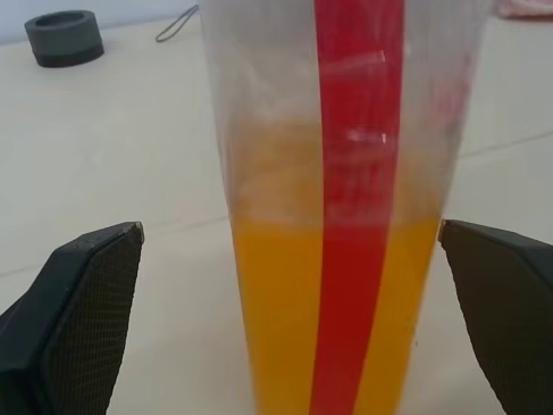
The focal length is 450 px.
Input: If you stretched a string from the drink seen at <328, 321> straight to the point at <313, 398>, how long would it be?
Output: Approx. 3.0 cm.
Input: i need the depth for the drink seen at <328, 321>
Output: Approx. 9.8 cm.
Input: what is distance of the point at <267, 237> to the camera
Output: Approx. 8.4 cm.
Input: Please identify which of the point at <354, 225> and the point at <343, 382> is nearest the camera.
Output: The point at <354, 225>.
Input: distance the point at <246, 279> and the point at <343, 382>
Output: Approx. 4.0 cm.
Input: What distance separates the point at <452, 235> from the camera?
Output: Approx. 9.6 cm.
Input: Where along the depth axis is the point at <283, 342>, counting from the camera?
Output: Approx. 10.4 cm.
